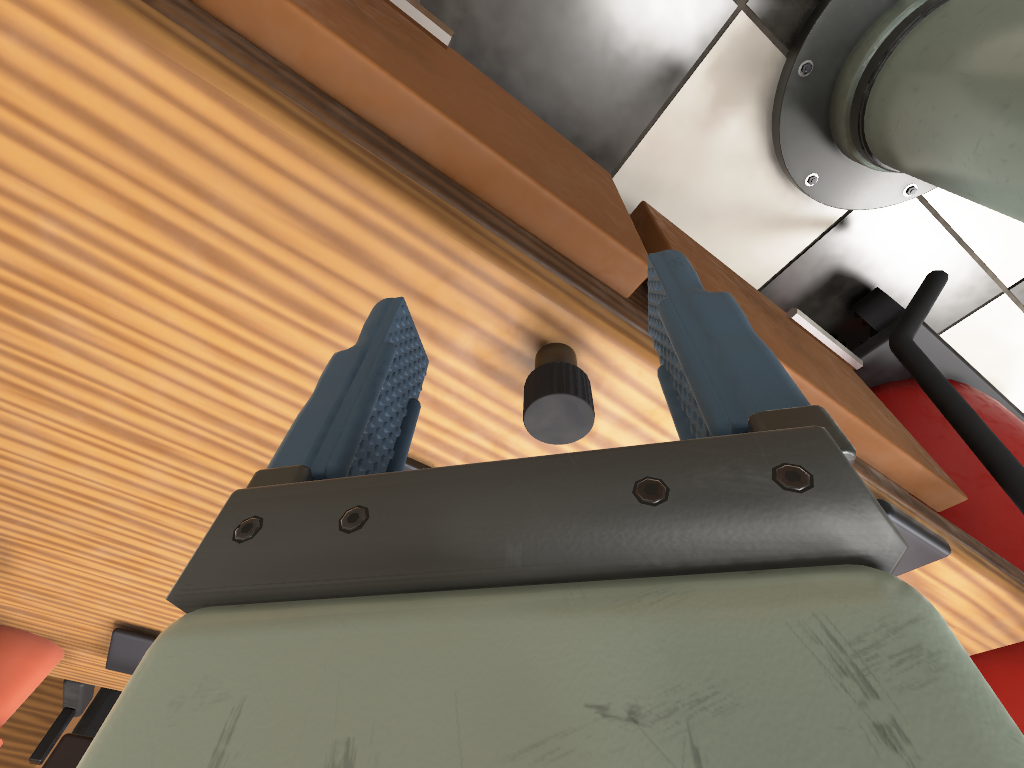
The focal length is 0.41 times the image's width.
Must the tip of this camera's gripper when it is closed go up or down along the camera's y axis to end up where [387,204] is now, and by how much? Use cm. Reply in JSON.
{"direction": "up", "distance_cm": 10.1}

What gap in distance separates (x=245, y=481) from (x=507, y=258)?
1.333 feet

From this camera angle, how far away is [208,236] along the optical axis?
331 mm

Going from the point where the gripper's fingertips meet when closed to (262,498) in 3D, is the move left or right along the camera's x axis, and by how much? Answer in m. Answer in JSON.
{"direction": "left", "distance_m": 0.047}

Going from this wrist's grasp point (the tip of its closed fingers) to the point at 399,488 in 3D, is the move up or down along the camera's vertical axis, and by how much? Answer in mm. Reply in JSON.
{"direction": "down", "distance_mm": 40}

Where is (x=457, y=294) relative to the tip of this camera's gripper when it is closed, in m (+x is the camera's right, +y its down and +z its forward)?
(-0.048, -0.046, 0.200)

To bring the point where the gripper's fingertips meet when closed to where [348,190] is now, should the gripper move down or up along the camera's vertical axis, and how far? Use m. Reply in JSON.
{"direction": "up", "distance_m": 0.108}

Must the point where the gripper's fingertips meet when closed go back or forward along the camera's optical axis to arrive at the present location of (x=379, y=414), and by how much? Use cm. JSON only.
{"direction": "back", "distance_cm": 3.3}

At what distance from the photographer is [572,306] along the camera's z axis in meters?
0.360

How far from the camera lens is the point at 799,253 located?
1.107 m

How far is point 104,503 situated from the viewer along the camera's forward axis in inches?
21.91

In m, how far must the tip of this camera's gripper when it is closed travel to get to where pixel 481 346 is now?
0.232

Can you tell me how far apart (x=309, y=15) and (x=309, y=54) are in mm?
28

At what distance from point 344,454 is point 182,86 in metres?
0.310

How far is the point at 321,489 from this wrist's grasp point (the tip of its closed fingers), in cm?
9.6

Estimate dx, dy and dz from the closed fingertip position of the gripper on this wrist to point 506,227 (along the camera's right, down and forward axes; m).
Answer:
(-0.010, -0.110, 0.231)

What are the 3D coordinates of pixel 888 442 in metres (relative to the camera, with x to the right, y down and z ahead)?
(0.569, 0.088, 0.676)

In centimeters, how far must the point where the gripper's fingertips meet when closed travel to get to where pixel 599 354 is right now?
24.0

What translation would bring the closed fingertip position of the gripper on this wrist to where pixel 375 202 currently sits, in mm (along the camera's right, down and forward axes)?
(-100, -101, 158)

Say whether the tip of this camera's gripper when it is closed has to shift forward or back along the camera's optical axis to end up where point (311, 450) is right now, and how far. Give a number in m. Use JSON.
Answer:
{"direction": "back", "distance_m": 0.056}
